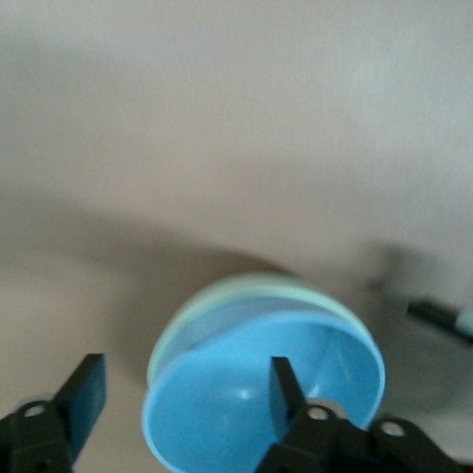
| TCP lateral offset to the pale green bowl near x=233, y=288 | right by 0.023 m |
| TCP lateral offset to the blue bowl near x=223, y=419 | right by 0.018 m |
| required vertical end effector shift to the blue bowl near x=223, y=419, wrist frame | down by 0.064 m |
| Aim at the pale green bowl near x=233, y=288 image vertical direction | up |
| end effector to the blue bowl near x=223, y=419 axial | 0.083 m |
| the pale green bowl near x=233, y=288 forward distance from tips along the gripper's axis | 0.064 m |
